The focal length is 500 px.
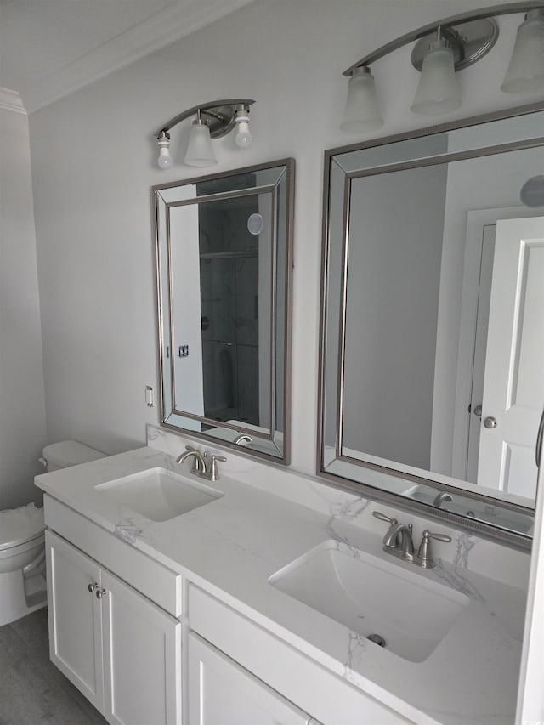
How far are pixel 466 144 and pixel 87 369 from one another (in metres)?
2.09

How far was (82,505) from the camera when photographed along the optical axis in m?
1.68

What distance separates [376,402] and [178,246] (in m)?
1.05

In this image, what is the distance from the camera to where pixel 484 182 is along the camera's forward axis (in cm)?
122

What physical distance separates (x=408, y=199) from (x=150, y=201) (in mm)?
1179

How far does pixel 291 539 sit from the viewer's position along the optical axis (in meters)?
1.45

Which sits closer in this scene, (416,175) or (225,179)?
(416,175)

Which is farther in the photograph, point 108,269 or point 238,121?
point 108,269

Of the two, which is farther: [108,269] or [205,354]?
[108,269]

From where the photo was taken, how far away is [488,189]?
3.98 feet

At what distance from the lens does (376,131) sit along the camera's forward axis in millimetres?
1404

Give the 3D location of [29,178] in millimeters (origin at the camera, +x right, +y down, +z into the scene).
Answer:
(-1369, -1035, 2828)

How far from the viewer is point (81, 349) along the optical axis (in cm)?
267

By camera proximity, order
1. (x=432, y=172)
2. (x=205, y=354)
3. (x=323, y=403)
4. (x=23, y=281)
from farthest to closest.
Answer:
(x=23, y=281) > (x=205, y=354) > (x=323, y=403) > (x=432, y=172)

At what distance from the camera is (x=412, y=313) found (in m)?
1.38

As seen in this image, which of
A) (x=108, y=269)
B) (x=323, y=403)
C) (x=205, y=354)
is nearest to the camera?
(x=323, y=403)

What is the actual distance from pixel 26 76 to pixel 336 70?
1.77m

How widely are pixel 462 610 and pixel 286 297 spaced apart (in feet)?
3.31

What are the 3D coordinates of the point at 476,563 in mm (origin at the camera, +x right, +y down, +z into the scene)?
(524, 517, 1286)

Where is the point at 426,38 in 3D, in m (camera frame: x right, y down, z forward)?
(0.39, -0.81, 1.26)

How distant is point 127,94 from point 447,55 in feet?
4.84

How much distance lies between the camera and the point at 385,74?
4.48ft

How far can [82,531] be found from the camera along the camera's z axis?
171 centimetres
